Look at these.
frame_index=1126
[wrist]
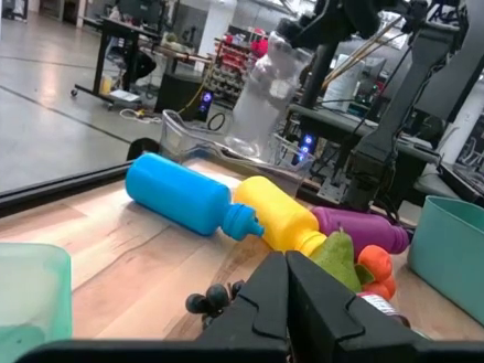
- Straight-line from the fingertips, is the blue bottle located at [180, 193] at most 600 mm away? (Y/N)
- Y
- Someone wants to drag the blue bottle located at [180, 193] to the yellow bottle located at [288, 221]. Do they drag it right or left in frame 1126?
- Right
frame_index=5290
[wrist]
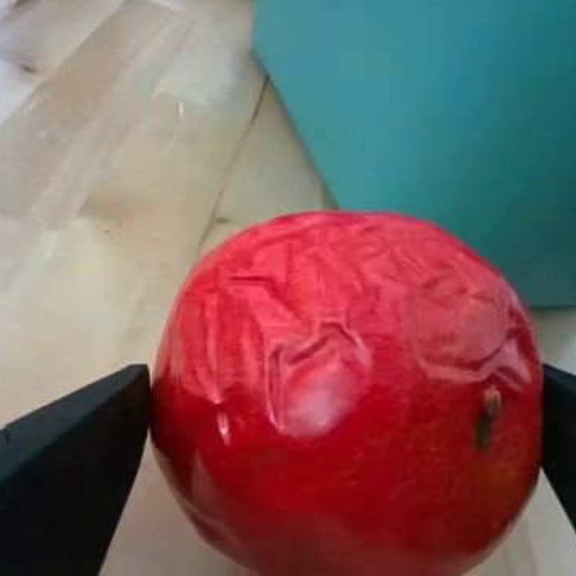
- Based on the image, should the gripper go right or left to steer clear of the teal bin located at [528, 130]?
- Left
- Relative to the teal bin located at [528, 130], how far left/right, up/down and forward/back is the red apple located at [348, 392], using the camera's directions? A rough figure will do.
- 56 mm left, then 58 mm down, then 63 mm back
